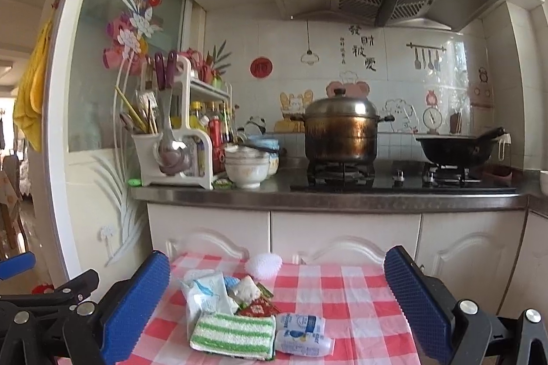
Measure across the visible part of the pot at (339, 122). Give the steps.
True size ~ 26.1 cm
Edge pixels: (304, 113), (376, 148)
Size in pixels = sqrt((376 - 304)**2 + (148 - 113)**2) = 80 px
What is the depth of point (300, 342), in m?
0.357
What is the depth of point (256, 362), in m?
0.353
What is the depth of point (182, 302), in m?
0.509
